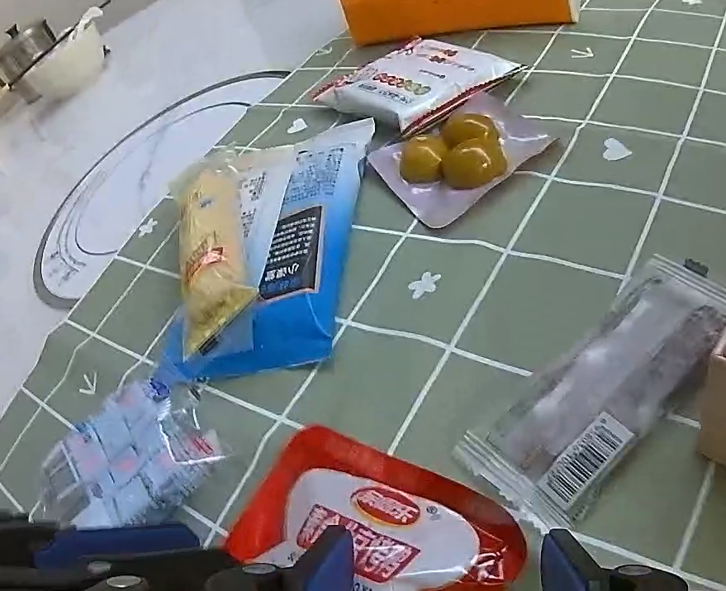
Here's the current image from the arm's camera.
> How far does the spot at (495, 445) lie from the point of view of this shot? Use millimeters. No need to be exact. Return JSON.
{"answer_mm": 184}
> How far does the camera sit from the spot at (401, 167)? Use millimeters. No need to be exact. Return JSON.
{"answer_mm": 289}
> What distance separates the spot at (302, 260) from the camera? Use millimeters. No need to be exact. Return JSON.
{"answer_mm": 257}
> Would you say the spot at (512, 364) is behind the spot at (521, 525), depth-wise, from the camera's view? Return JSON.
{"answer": true}
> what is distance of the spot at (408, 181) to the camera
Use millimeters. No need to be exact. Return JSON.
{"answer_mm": 286}
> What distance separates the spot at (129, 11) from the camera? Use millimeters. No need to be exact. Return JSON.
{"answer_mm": 1628}
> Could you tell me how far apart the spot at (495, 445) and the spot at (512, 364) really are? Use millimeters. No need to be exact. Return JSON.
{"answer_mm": 31}
